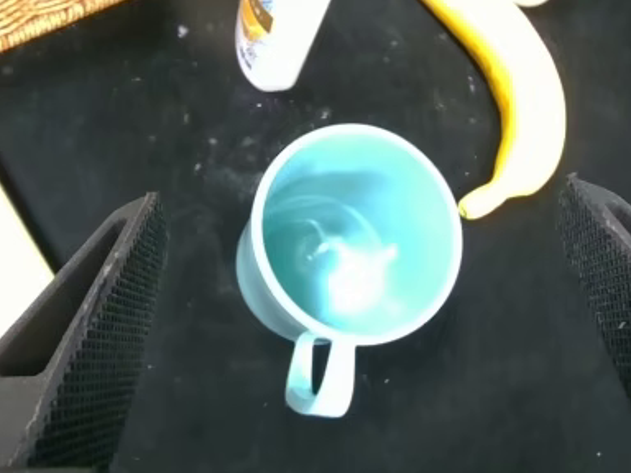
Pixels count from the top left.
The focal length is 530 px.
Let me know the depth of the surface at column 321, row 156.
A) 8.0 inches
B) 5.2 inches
A
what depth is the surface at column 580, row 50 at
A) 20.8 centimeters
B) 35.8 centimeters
B
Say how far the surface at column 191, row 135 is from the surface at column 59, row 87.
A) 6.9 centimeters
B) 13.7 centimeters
A
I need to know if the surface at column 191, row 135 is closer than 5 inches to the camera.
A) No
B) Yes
A
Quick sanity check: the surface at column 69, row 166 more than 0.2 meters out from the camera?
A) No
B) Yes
B
